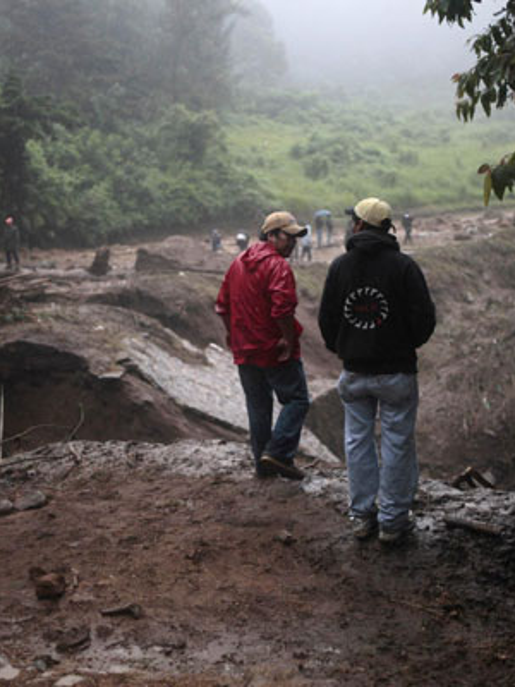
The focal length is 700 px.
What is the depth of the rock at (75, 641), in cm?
326.9
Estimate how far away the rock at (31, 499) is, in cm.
481.2
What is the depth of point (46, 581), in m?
3.622
